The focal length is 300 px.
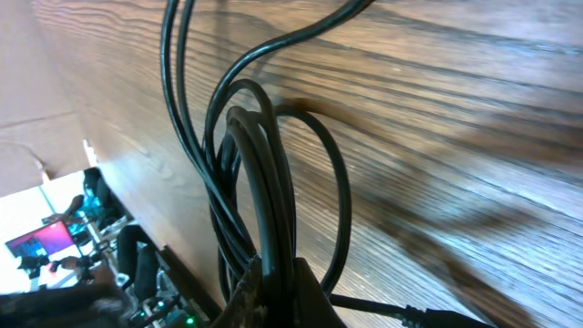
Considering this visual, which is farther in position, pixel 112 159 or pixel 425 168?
pixel 112 159

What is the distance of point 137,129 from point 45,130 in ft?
1.524

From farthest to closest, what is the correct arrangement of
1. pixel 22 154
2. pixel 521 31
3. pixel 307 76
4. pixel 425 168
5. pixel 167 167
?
pixel 22 154
pixel 167 167
pixel 307 76
pixel 425 168
pixel 521 31

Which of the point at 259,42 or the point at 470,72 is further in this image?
the point at 259,42

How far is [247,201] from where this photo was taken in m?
0.210

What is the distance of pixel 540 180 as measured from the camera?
0.082m

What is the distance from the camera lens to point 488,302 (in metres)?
0.108

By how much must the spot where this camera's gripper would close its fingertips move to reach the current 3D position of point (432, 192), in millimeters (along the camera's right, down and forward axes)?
(52, -24, 12)

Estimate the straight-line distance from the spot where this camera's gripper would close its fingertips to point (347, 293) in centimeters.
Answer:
9.3

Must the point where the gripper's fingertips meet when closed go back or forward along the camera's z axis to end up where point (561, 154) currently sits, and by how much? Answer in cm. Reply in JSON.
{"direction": "back", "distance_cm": 1.8}

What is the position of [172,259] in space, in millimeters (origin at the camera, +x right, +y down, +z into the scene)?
(-187, 155, 472)

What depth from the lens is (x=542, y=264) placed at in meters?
0.090

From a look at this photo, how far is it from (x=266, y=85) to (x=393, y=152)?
0.073 meters

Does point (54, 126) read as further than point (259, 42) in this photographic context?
Yes

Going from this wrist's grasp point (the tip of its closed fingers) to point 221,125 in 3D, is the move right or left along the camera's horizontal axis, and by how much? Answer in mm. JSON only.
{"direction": "left", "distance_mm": 45}

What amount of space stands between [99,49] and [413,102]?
1.244ft

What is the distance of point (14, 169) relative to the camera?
0.644m

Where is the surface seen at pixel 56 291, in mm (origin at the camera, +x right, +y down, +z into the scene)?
(-88, 48, 110)

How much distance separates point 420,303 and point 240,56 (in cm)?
15.0

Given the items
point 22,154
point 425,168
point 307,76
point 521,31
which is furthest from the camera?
point 22,154

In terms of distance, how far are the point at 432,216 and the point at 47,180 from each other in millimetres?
857

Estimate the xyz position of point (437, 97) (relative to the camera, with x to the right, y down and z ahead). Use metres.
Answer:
(0.047, -0.021, 0.093)

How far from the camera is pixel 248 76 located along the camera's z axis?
15.9 centimetres

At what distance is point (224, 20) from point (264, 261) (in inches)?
5.11

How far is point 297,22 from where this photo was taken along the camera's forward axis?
12.1 cm

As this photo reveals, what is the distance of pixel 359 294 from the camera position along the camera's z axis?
0.163m

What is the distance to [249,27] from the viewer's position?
0.143m
